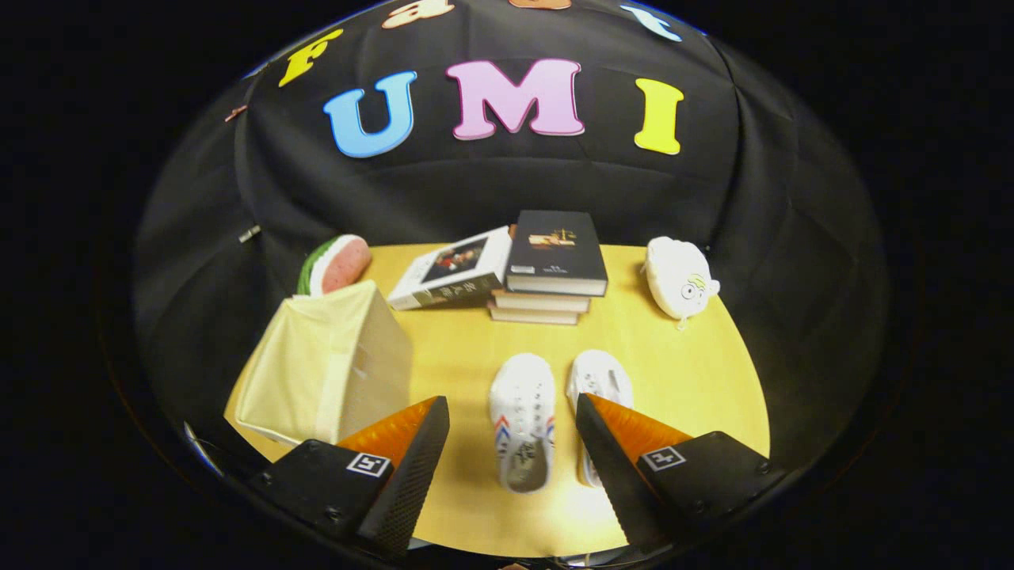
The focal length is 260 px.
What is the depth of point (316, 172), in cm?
60.8
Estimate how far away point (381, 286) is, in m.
0.62
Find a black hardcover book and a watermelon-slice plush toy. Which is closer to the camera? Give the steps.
Black hardcover book: pixel (555, 249), depth ≈ 46.7 cm
Watermelon-slice plush toy: pixel (335, 265), depth ≈ 53.3 cm
Compare the depths: 46.7 < 53.3
Answer: black hardcover book
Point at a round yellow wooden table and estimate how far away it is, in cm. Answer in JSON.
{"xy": [697, 396], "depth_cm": 32.0}
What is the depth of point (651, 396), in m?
0.34
